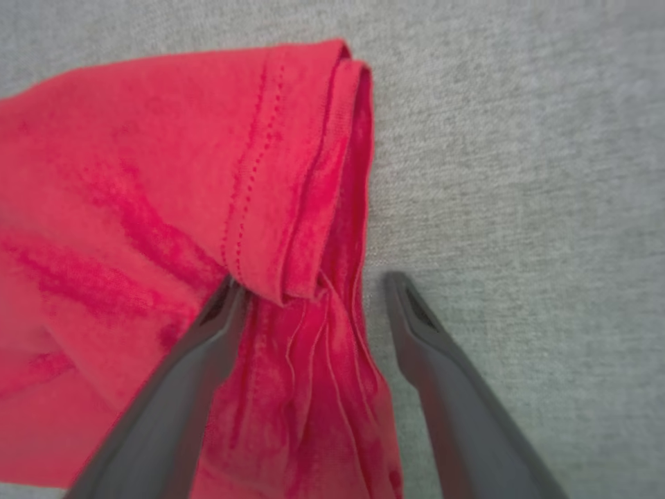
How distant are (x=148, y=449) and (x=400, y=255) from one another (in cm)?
7.0

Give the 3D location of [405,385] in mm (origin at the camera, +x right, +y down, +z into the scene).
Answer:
(20, 38, 98)

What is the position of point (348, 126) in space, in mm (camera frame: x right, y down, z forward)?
(4, -31, 85)

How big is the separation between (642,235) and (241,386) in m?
0.110

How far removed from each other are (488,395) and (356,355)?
0.035 meters

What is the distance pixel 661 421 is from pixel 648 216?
0.051 meters

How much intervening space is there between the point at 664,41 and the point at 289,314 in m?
0.112

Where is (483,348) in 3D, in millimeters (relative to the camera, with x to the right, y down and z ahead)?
(39, 26, 92)

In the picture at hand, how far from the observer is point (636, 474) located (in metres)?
0.088

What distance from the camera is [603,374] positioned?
88 millimetres

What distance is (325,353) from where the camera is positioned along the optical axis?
96 millimetres

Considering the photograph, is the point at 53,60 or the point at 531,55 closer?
the point at 531,55

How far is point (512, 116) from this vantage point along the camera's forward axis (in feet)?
0.281

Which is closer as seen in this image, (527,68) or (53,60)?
(527,68)

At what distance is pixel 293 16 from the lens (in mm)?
91

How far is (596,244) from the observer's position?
85 mm

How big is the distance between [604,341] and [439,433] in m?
0.050

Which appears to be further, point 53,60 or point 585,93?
point 53,60

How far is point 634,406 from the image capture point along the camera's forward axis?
0.087 metres

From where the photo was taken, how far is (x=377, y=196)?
92 mm

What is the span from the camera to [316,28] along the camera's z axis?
0.296 feet
